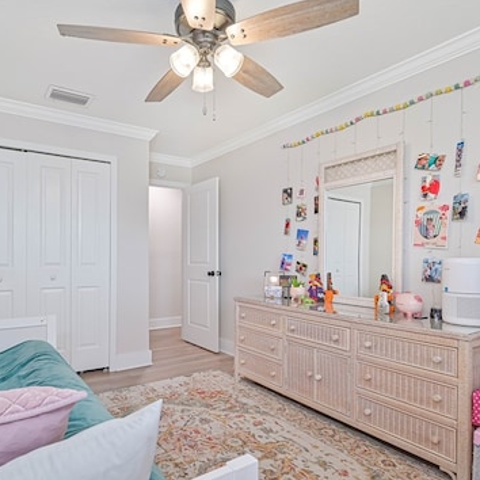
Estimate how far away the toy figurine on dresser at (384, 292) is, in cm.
230.7
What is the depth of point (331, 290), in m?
2.617
